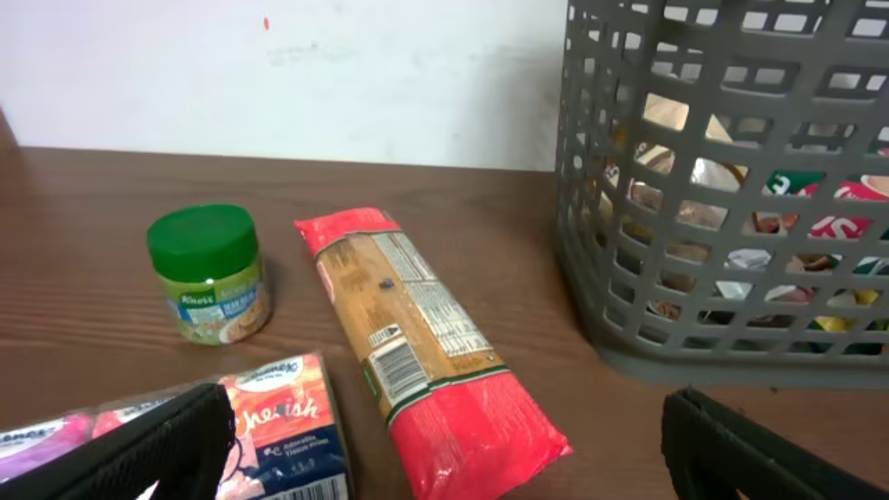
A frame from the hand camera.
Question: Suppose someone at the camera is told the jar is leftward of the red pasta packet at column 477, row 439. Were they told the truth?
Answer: Yes.

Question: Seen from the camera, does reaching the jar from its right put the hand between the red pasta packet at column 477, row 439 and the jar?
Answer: Yes.

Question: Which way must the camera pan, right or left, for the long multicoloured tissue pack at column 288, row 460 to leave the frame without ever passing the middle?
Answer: Right.

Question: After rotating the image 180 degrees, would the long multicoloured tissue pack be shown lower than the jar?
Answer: No.

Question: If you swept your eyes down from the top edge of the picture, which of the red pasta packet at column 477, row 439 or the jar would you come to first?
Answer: The jar.

